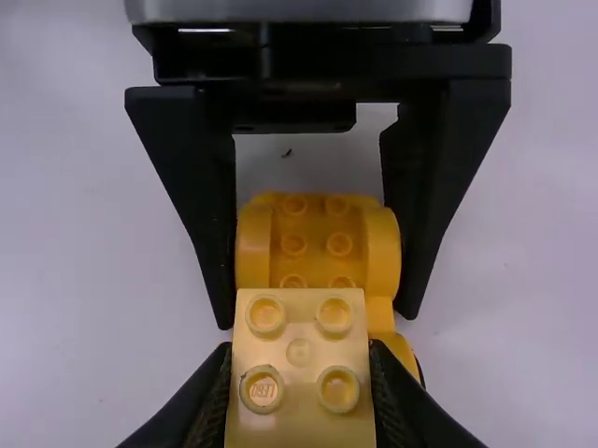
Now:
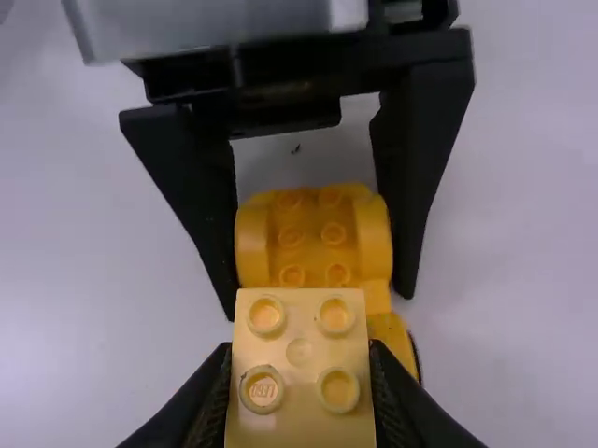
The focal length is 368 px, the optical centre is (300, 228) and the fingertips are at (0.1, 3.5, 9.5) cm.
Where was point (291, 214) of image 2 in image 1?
[295, 219]
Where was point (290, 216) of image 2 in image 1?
[294, 221]
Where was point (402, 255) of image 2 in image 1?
[411, 272]
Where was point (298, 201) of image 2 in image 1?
[304, 206]
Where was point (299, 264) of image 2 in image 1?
[301, 273]
